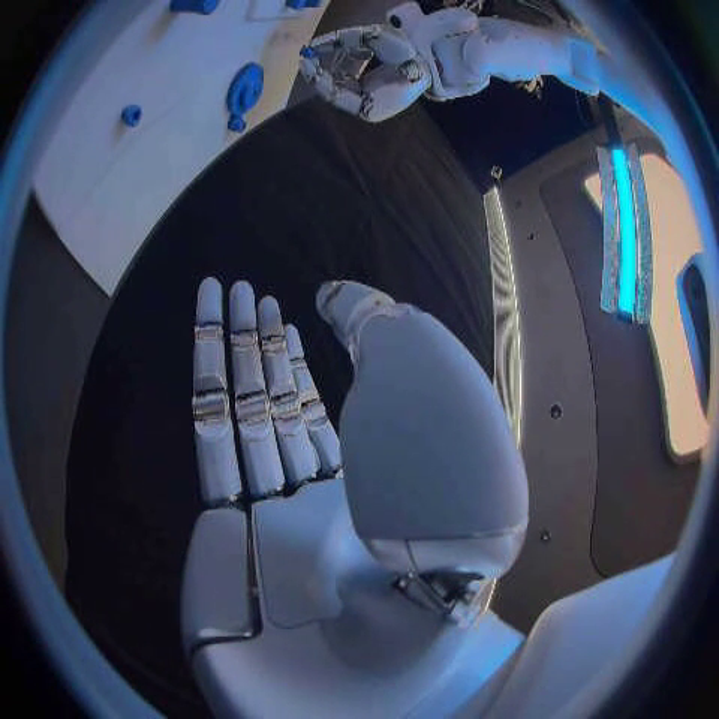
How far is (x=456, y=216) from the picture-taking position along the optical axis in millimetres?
1392

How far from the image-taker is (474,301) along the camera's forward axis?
1.408 metres

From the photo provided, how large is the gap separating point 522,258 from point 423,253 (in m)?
1.457

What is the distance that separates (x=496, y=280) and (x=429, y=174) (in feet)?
3.825

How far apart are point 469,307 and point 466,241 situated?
51.7 centimetres

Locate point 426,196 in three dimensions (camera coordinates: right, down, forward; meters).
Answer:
(0.470, -0.856, 1.128)

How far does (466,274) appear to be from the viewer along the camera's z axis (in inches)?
54.15

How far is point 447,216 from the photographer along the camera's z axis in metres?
1.289

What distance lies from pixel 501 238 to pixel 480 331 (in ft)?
3.889

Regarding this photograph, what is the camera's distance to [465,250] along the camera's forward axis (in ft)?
4.636

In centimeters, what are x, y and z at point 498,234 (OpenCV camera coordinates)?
(165.0, -114.6, 181.9)

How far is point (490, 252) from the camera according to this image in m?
1.860

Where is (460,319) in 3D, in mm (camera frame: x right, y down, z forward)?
(706, -205, 1236)

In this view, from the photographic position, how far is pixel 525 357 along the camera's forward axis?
1414 mm

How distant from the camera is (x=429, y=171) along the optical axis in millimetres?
1210

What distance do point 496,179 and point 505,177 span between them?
12.3cm

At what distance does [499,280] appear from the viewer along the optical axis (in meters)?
1.721

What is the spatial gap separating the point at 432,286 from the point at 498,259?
4.735 ft
